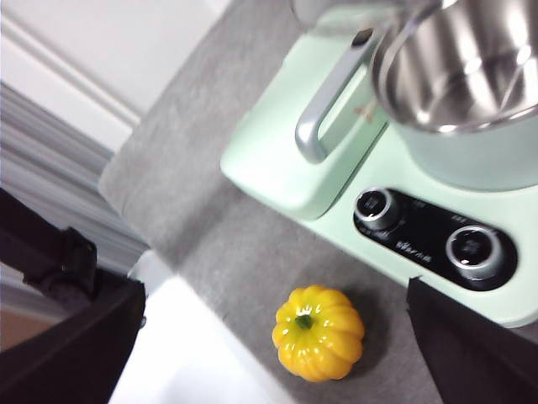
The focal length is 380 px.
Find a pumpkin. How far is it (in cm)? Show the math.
Location: (319, 333)
Edges: (309, 380), (329, 288)
Apparent span = sqrt((329 - 309)^2 + (380 - 288)^2) = 94 px
Actual span ≈ 7.8 cm
Depth = focal length * actual span / apparent span = 380 * 7.8 / 94 = 31.5 cm
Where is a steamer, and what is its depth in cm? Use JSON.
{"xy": [479, 156], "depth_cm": 25.0}
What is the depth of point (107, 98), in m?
1.40
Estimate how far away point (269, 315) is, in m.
0.42
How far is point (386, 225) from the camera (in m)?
0.32
